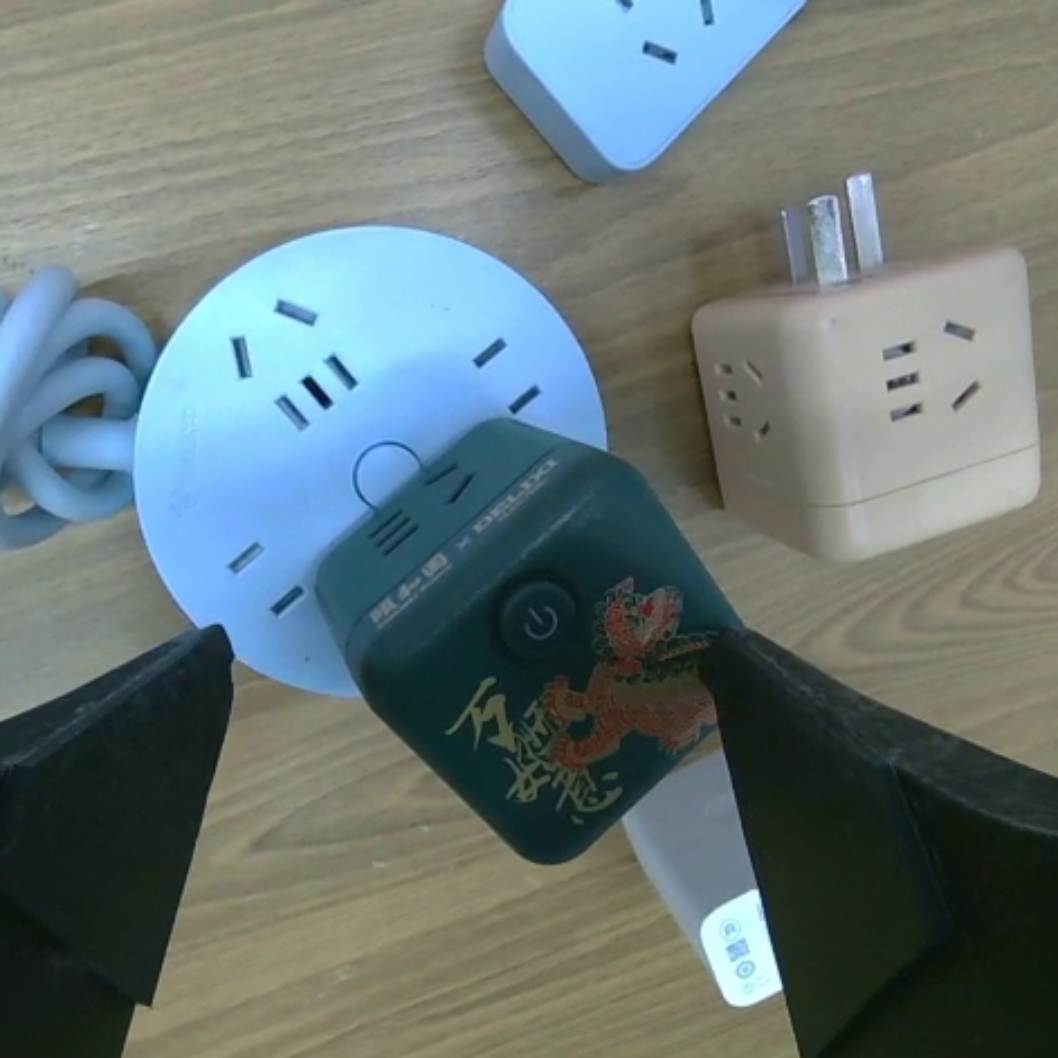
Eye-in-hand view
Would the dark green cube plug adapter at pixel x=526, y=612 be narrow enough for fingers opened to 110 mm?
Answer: Yes
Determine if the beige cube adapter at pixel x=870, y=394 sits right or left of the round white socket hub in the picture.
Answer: right
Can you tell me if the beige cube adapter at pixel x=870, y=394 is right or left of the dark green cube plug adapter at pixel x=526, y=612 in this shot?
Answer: right
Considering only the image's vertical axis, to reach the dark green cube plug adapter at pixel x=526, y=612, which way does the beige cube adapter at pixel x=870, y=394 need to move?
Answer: down
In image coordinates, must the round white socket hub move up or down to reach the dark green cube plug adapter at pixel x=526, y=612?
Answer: down
